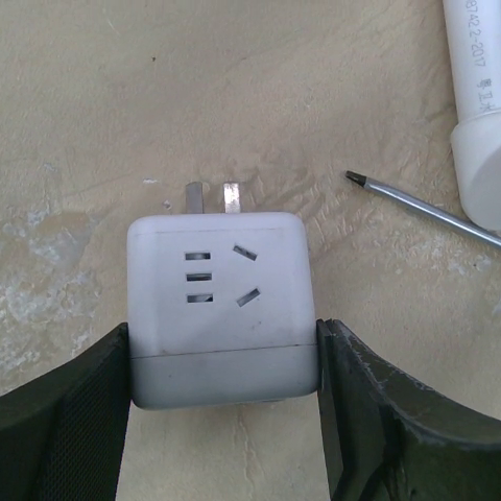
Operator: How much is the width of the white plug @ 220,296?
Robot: about 5.6 cm
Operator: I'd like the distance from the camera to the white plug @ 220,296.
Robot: about 13.4 cm
